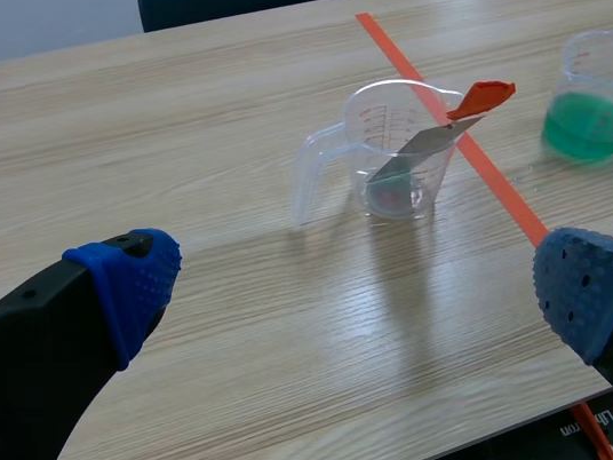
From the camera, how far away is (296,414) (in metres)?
0.287

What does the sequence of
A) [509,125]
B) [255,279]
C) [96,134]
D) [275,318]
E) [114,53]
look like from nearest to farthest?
[275,318]
[255,279]
[509,125]
[96,134]
[114,53]

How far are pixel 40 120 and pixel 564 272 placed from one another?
549mm

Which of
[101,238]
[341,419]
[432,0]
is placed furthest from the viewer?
[432,0]

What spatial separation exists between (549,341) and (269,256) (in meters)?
0.215

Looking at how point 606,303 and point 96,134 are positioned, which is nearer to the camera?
point 606,303

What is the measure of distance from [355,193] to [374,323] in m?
0.117

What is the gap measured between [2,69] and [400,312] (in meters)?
0.575

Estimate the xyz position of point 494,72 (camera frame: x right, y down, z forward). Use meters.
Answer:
(0.216, -0.181, 0.507)

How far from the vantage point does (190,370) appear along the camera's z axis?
12.23 inches

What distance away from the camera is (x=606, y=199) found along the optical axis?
0.379 meters

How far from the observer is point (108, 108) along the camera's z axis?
1.664 ft

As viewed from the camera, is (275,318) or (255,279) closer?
(275,318)

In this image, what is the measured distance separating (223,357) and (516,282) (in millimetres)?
224

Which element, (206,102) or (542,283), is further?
(206,102)

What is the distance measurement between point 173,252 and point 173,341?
0.237 metres

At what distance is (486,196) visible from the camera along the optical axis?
1.284 feet

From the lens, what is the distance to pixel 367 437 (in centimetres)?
27.6

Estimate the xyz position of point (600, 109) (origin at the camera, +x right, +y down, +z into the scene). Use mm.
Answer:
(245, -101, 363)

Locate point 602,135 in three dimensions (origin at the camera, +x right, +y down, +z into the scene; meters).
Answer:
(0.257, -0.082, 0.379)

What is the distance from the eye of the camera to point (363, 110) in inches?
14.65

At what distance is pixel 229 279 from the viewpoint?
355 millimetres

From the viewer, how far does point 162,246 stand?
4.11 inches
